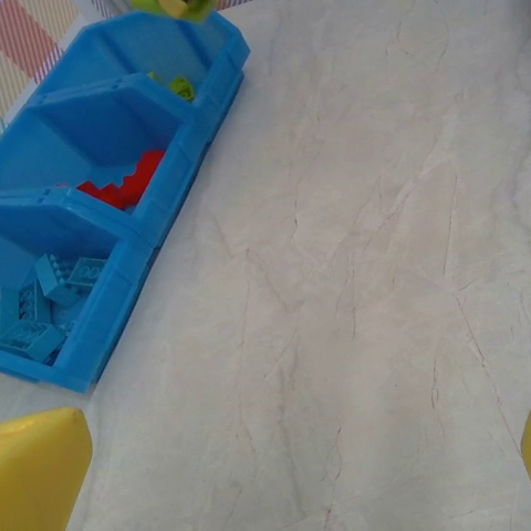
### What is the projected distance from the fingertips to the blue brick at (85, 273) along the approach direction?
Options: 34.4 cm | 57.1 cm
34.4 cm

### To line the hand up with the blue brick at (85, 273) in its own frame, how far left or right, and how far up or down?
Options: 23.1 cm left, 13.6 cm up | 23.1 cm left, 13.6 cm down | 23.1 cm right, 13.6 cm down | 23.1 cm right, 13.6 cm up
23.1 cm left, 13.6 cm down

